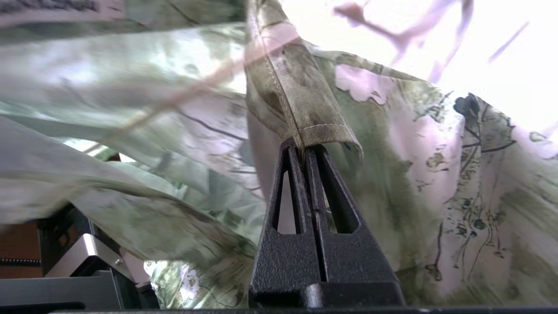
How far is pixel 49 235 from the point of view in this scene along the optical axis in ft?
1.941

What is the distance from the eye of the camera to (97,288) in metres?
0.453

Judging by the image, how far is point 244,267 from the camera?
314 millimetres

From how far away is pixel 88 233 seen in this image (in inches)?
20.79

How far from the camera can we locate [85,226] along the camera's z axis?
1.789 feet

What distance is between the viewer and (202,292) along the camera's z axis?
0.335m

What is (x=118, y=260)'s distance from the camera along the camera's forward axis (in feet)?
1.720

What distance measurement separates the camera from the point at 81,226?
21.78 inches
